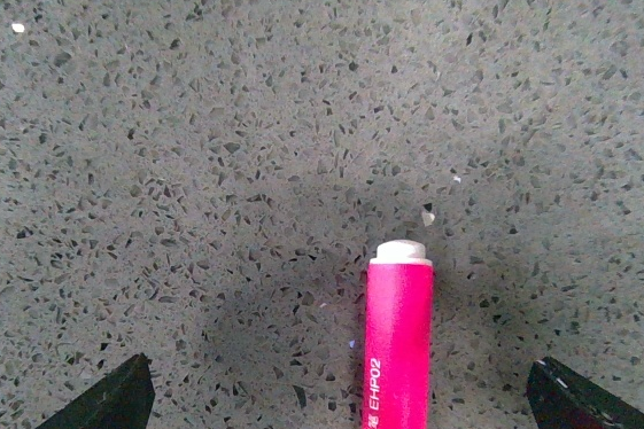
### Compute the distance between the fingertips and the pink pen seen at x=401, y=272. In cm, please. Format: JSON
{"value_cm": 2.6}

